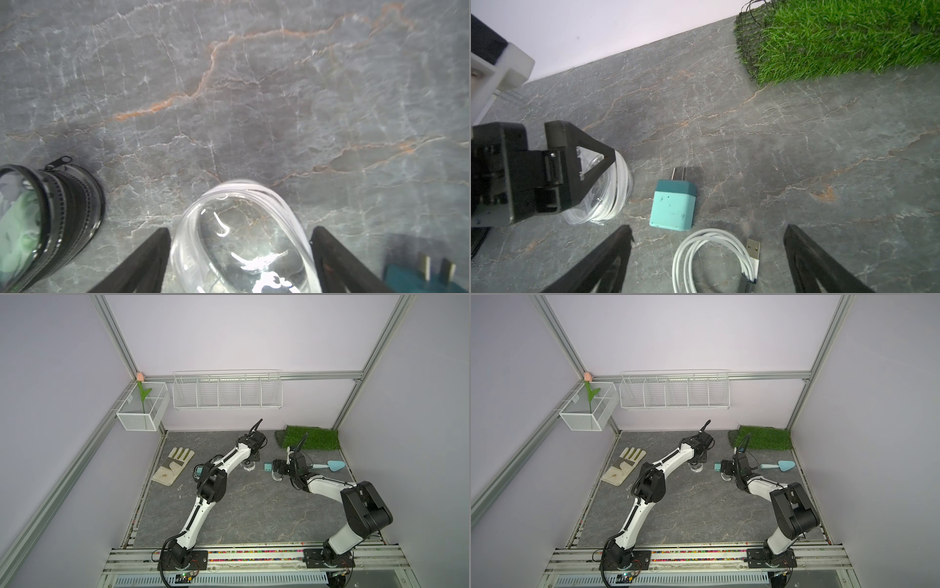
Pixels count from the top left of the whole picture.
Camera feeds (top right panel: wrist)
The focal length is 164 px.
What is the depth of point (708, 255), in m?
0.164
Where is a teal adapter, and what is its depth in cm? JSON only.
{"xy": [672, 206], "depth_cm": 16.7}
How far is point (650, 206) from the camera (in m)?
0.204
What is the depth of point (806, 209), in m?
0.154
